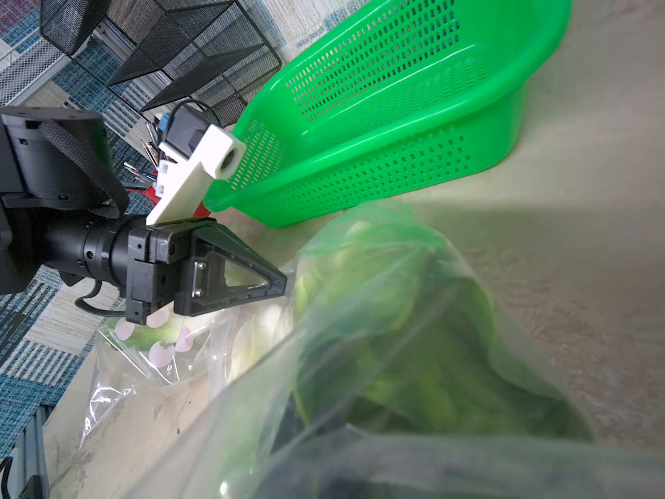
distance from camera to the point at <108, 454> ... 36cm
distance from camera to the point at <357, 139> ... 22cm
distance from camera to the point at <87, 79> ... 61cm
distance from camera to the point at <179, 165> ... 20cm
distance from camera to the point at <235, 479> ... 23cm
